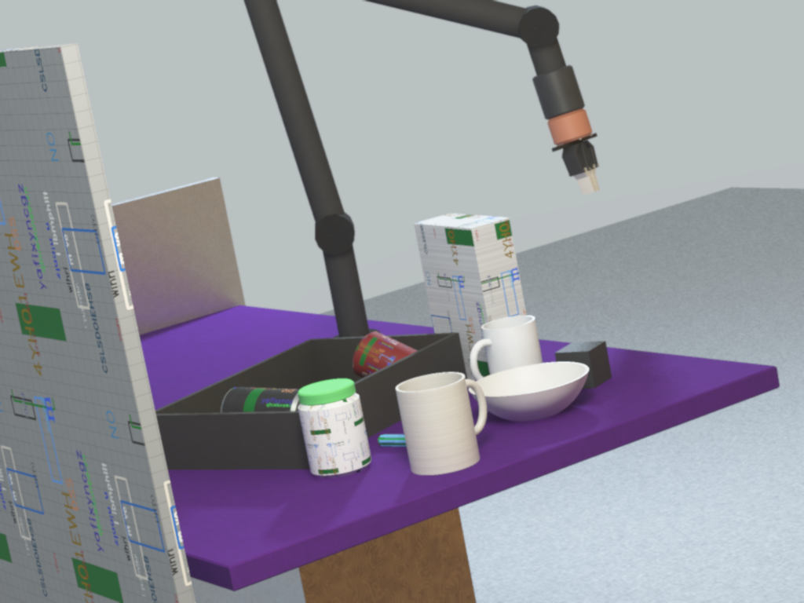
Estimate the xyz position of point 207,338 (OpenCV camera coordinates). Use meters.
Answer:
(-0.330, 0.063, 3.895)

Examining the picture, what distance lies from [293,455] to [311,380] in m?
0.422

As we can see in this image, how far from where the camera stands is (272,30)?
133.91 inches

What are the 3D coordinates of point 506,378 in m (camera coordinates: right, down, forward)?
(0.138, 0.101, 3.029)

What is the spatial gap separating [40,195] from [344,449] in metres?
0.534

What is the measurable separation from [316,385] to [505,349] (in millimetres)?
321

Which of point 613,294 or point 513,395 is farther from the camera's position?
point 613,294

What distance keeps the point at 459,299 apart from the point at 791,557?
5.670 ft

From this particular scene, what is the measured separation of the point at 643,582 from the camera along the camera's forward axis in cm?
469.1

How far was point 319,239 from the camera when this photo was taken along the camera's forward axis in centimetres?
345.0

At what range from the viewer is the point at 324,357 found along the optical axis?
3324 millimetres

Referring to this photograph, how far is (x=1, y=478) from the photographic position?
2.845 metres

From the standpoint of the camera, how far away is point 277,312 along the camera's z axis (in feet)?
13.162

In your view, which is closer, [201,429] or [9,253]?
[9,253]

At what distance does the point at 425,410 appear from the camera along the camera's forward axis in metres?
2.749

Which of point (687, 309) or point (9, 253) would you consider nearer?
point (9, 253)

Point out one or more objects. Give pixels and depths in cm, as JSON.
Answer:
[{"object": "bowl", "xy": [532, 390], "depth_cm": 302.2}, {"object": "block", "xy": [588, 358], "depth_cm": 303.5}]

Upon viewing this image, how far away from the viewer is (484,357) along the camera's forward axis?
317.1 centimetres
